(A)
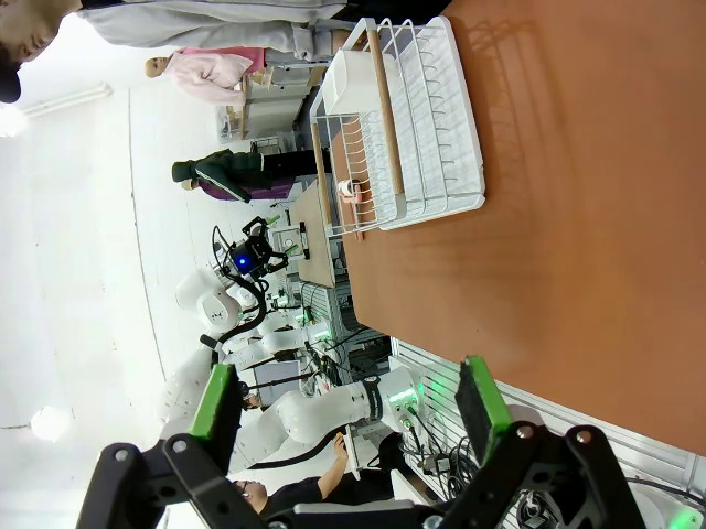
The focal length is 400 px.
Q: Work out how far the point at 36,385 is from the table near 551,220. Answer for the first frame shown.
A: 4.15 m
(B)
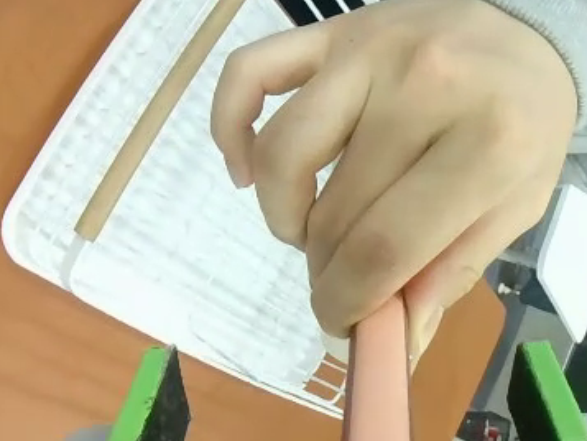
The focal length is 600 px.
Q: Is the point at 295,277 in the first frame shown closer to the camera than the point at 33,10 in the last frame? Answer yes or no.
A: no
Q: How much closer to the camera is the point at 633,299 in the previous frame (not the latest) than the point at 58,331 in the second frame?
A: 0.12 m
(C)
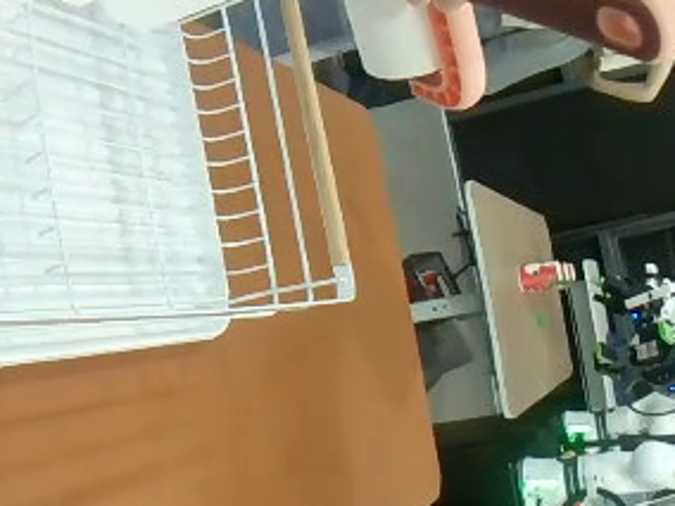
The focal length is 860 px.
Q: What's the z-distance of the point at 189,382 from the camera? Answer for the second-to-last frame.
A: 0.58 m
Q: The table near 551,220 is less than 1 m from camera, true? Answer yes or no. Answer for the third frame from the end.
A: yes
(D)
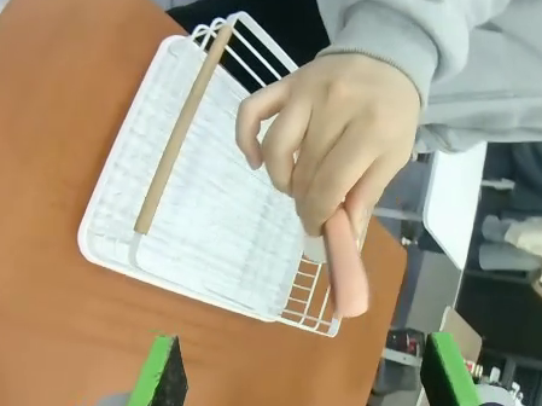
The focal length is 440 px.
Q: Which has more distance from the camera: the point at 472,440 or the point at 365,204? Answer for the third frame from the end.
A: the point at 472,440
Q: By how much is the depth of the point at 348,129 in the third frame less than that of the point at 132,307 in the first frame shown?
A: 1.94 m
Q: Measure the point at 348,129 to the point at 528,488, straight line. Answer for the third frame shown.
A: 1.28 m
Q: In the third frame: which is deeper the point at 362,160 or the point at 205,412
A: the point at 362,160
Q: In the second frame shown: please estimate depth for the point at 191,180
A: 0.53 m
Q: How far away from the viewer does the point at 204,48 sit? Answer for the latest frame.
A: 0.60 m
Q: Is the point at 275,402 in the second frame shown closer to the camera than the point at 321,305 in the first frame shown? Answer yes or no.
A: yes
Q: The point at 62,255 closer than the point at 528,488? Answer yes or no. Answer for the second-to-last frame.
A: yes
